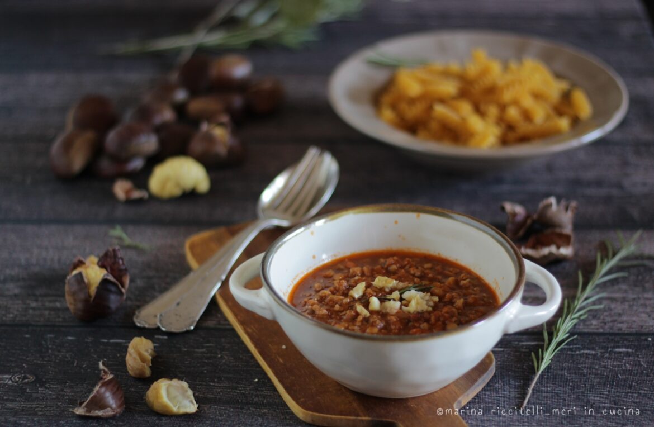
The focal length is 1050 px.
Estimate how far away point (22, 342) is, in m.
0.540
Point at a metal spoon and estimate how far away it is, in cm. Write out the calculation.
Pixel: (271, 213)
Edge pixels: (146, 327), (332, 158)
Apparent span = √((332 − 146)² + (327 − 158)²) = 251 px
Real span ≈ 14.6 cm
Distance = focal length × real span ÷ apparent span = 1050 × 14.6 ÷ 251 = 61.1 cm
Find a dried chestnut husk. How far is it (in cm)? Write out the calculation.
Pixel: (96, 285)
Edge pixels: (74, 316), (119, 250)
Apparent span = √((119 − 74)² + (316 − 250)²) = 80 px
Real span ≈ 4.2 cm
Distance = focal length × real span ÷ apparent span = 1050 × 4.2 ÷ 80 = 55.1 cm
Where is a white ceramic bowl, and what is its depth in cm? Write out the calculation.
Pixel: (394, 351)
Edge pixels: (230, 288), (559, 299)
Apparent span = √((559 − 230)² + (299 − 288)²) = 329 px
Real span ≈ 15.1 cm
Distance = focal length × real span ÷ apparent span = 1050 × 15.1 ÷ 329 = 48.2 cm
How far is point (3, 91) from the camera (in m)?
0.834
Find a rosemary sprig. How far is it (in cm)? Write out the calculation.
Pixel: (582, 304)
Edge pixels: (522, 406), (637, 232)
Apparent span = √((637 − 522)² + (406 − 232)²) = 209 px
Real span ≈ 11.1 cm
Distance = focal length × real span ÷ apparent span = 1050 × 11.1 ÷ 209 = 55.8 cm
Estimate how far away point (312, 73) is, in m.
0.861
